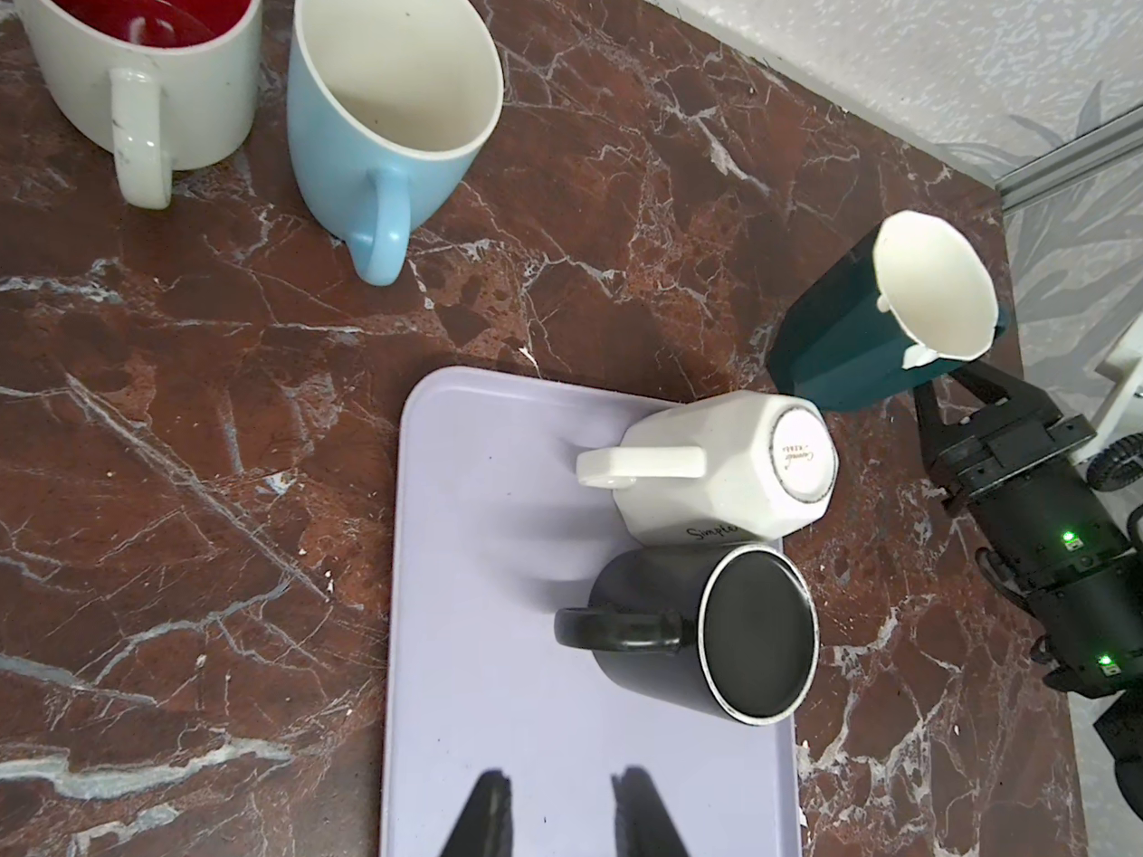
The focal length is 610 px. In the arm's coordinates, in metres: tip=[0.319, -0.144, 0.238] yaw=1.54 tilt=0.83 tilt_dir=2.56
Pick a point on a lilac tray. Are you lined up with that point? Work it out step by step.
Lilac tray: at (504, 540)
Spot straight below the gripper: (318, 670)
Gap right in the image: about 0.091 m
Gap up in the image: about 0.060 m
Image right, in the arm's axes = (cos(yaw), sin(yaw)) = (cos(1.54), sin(1.54)) = (0.031, 1.000)
Image up, in the arm's axes = (-sin(yaw), cos(yaw)) = (-1.000, 0.031)
Move = gap right * image right + gap up * image up = 0.091 * (0.031, 1.000) + 0.060 * (-1.000, 0.031) = (-0.057, 0.093) m
Target = tip + move = (0.319, -0.144) + (-0.057, 0.093) = (0.262, -0.051) m
Length of the move = sqrt((-0.057)^2 + 0.093^2) = 0.109 m
Lined up (within 0.02 m)? 0.109 >= 0.02, so no
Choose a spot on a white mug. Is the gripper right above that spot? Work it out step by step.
White mug: at (721, 469)
Spot straight below the gripper: (318, 670)
Gap right in the image: about 0.166 m
Gap up in the image: about 0.088 m
Image right, in the arm's axes = (cos(yaw), sin(yaw)) = (cos(1.54), sin(1.54)) = (0.031, 1.000)
Image up, in the arm's axes = (-sin(yaw), cos(yaw)) = (-1.000, 0.031)
Move = gap right * image right + gap up * image up = 0.166 * (0.031, 1.000) + 0.088 * (-1.000, 0.031) = (-0.083, 0.169) m
Target = tip + move = (0.319, -0.144) + (-0.083, 0.169) = (0.236, 0.025) m
Length of the move = sqrt((-0.083)^2 + 0.169^2) = 0.188 m
Lined up (within 0.02 m)? 0.188 >= 0.02, so no
